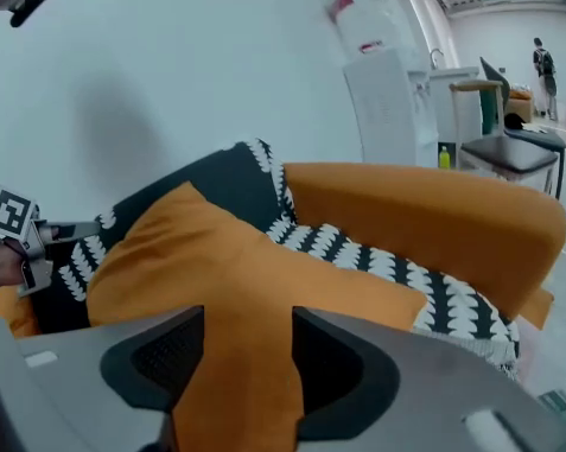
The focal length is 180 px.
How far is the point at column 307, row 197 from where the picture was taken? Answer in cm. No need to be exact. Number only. 47
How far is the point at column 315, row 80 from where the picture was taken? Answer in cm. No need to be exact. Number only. 60
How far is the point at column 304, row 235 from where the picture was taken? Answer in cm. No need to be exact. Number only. 45
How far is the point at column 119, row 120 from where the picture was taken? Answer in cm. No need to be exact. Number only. 31
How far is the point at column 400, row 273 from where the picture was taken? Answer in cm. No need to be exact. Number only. 29
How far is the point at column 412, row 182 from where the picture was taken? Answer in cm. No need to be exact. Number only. 27
